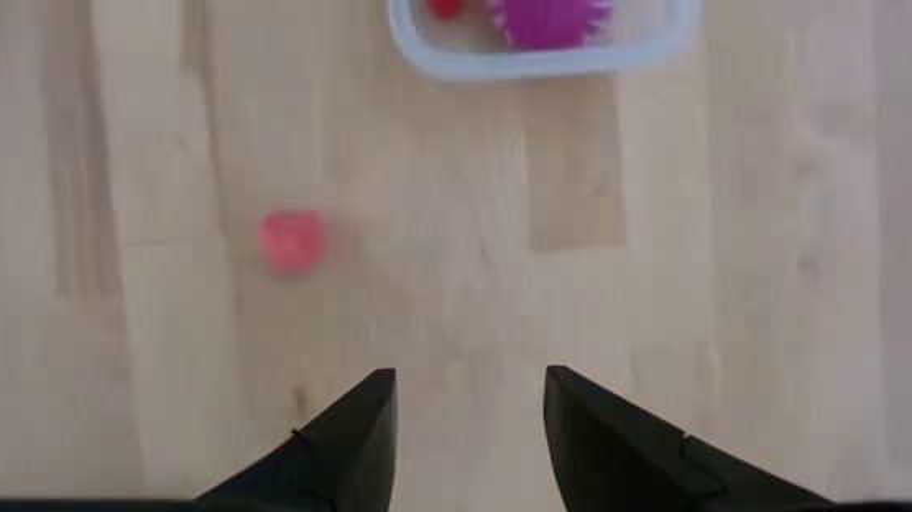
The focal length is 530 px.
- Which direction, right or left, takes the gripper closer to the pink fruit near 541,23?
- right
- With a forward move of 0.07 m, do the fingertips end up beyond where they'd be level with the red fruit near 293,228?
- no
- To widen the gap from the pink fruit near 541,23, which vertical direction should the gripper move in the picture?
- down
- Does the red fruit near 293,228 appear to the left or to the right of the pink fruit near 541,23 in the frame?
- left
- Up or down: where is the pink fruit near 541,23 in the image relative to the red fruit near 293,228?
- up
